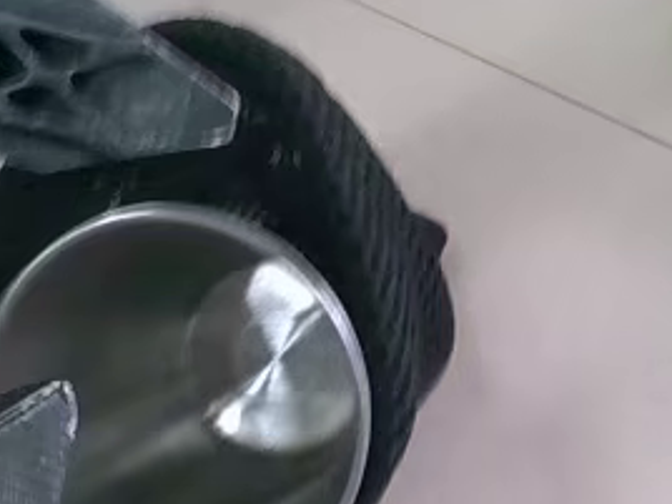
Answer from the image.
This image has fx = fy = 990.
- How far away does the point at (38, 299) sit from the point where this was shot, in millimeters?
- That's 151 mm.
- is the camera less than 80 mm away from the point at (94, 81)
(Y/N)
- N
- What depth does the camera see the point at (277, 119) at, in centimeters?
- Roughly 14.6 cm from the viewpoint.
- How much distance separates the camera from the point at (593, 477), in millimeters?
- 199 mm or so.
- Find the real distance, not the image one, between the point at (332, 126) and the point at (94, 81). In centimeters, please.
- 3.5 cm or so.
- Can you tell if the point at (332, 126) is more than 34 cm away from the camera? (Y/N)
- N
